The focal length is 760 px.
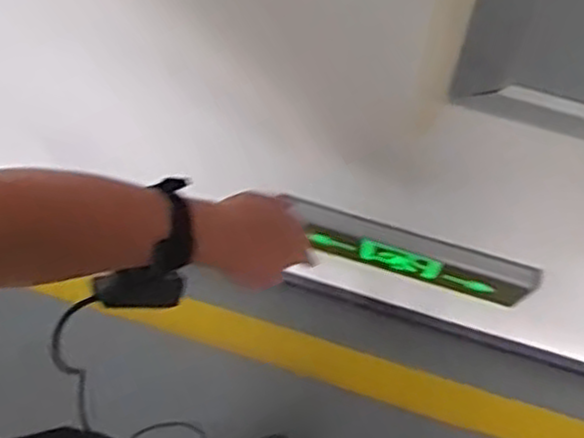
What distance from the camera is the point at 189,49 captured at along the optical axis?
0.747 metres

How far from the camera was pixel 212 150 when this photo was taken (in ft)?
2.785

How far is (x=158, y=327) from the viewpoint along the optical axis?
1.561 metres

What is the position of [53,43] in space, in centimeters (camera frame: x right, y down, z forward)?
(-22.2, -16.3, 71.6)

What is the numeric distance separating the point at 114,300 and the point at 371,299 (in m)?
0.966

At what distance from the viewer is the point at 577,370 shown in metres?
1.504

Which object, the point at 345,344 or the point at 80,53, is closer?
the point at 80,53

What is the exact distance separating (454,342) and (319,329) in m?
0.278

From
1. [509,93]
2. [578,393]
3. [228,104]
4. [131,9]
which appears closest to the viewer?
[509,93]

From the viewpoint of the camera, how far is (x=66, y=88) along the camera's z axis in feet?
2.514

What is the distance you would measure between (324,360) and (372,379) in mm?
110

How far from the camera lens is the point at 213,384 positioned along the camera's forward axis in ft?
5.209

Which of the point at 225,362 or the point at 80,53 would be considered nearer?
the point at 80,53

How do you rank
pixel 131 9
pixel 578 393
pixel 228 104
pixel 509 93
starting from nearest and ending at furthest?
pixel 509 93
pixel 131 9
pixel 228 104
pixel 578 393

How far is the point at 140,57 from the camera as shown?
0.747 m

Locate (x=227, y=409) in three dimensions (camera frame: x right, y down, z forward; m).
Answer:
(-0.135, 0.399, 1.601)

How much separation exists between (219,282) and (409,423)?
516 mm

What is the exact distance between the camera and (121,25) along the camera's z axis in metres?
0.711

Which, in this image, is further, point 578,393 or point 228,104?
point 578,393

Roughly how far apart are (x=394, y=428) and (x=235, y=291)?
45.8cm

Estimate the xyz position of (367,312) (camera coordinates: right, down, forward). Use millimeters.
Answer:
(155, 192, 1559)

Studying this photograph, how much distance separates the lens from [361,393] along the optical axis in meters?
1.616

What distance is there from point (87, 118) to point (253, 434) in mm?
1006
